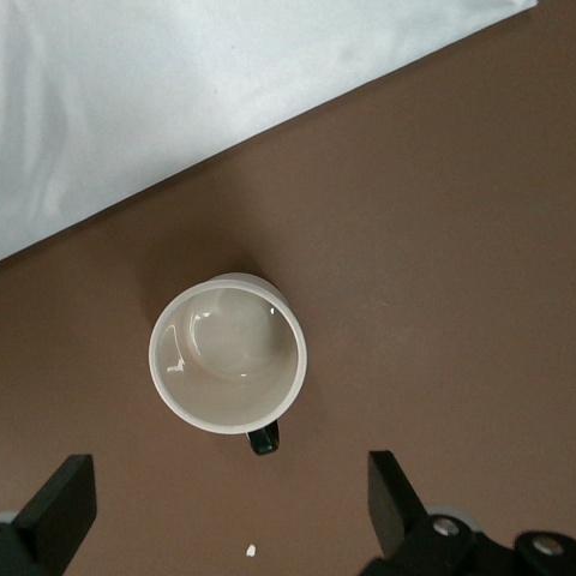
For alignment with the white mug, is a rightward move of the end effector required? (Y/N)

N

What is the remaining forward travel for the fingers to reach the white mug? I need it in centimetres.

approx. 19.4 cm

